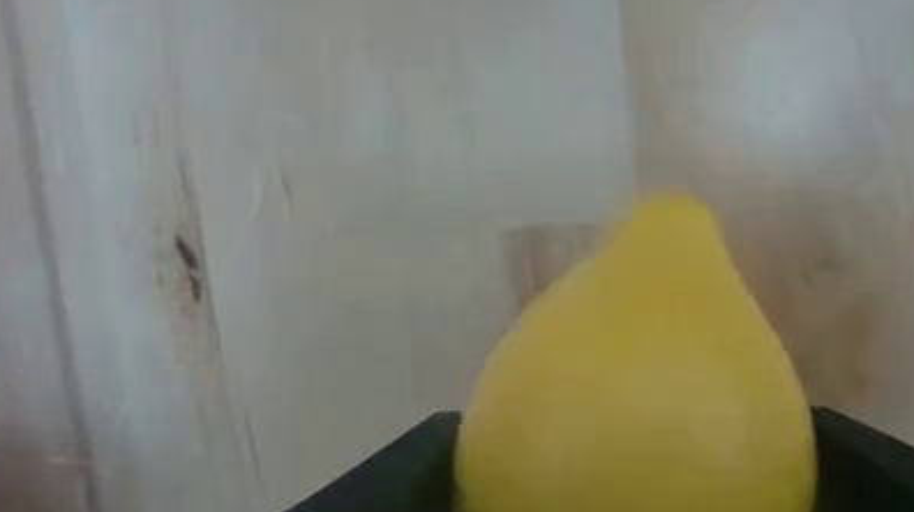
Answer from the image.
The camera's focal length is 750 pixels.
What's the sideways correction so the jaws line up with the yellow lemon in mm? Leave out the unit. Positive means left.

3

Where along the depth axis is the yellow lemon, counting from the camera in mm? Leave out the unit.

77

